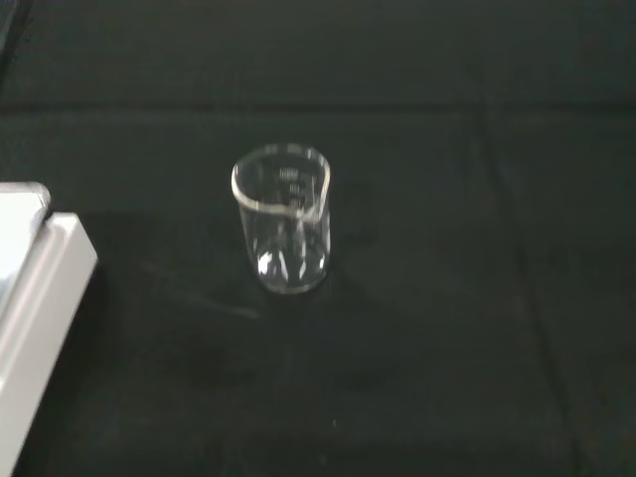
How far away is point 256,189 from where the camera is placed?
450 mm

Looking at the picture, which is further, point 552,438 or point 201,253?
point 201,253

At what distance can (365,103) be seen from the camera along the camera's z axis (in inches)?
24.35

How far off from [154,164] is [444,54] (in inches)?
13.29

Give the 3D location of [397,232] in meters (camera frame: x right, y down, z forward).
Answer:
(0.064, -0.006, 0.504)

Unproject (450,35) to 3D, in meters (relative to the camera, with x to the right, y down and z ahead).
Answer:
(0.148, -0.233, 0.696)

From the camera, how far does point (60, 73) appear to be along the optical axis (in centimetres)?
66.9

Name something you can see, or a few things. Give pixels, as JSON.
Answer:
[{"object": "beaker", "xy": [282, 232]}]

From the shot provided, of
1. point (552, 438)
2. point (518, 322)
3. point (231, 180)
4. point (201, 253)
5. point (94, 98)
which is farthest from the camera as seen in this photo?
point (94, 98)

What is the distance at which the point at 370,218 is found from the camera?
515mm

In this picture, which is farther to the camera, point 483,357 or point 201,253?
point 201,253

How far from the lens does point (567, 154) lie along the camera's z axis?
559 mm

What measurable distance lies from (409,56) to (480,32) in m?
0.09

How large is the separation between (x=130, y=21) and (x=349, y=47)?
269mm

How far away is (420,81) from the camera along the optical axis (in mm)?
640

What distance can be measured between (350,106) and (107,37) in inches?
12.27

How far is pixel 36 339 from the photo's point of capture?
40.0 cm

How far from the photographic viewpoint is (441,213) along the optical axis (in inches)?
20.35
